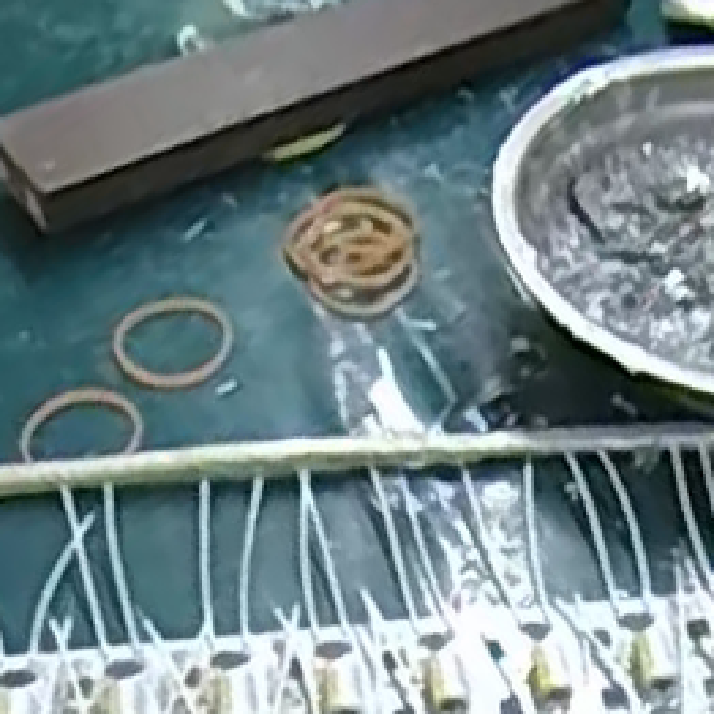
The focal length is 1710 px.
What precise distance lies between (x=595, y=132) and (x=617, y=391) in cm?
7.7

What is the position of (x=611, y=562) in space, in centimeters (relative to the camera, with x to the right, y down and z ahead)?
(5.8, 4.7, 38.5)

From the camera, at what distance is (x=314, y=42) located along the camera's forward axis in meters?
0.49

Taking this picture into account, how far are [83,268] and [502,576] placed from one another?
0.473 ft

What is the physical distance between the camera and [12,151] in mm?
463

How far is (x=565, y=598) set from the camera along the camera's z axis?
378 millimetres

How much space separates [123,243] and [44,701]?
5.51 inches

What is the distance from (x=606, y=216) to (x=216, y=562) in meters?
0.15

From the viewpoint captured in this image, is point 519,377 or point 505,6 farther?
point 505,6

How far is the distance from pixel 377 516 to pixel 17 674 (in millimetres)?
87

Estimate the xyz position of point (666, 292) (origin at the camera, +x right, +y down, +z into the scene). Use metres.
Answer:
(0.080, -0.017, 0.437)

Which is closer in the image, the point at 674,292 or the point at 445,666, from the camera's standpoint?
the point at 445,666

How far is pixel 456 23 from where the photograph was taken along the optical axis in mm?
502

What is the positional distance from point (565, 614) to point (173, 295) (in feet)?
0.46

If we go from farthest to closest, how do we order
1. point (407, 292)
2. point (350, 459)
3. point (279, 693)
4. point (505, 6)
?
1. point (505, 6)
2. point (407, 292)
3. point (350, 459)
4. point (279, 693)

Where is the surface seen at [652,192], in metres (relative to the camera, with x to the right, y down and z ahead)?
(0.080, -0.045, 0.460)

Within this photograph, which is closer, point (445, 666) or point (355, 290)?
point (445, 666)

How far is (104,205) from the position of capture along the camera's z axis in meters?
0.46

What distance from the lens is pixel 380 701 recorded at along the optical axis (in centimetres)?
36.0

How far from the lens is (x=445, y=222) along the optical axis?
0.47 m

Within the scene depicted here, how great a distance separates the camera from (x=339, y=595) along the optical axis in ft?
1.25

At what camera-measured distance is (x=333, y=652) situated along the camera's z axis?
1.213 feet

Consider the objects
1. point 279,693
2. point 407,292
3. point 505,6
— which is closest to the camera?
point 279,693
